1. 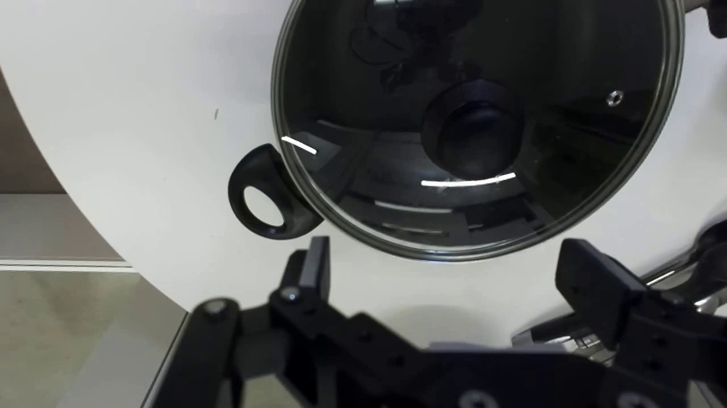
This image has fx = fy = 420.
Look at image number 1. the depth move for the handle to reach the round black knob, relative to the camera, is closer
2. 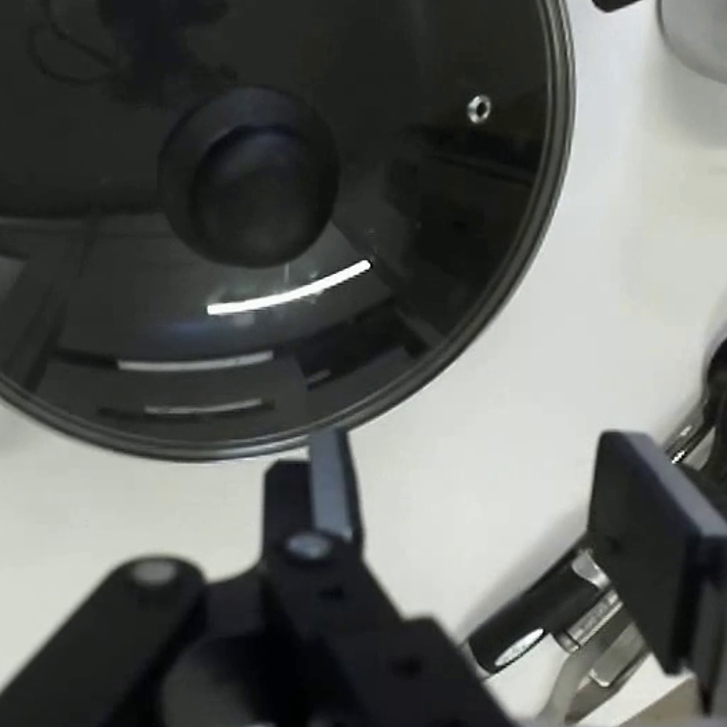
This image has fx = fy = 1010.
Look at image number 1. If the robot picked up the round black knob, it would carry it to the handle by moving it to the left in the frame.
